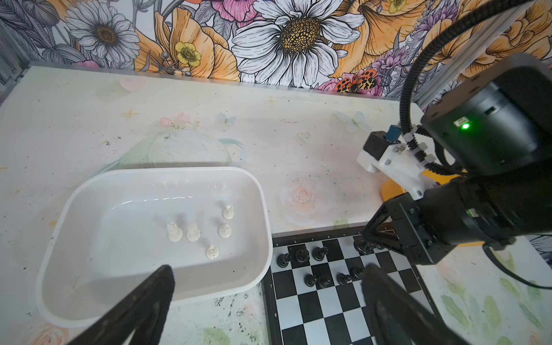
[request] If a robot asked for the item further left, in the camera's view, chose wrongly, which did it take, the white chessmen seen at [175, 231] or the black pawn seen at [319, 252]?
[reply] The black pawn
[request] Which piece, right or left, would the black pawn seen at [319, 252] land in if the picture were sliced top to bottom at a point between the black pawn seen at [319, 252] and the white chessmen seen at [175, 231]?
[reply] Right
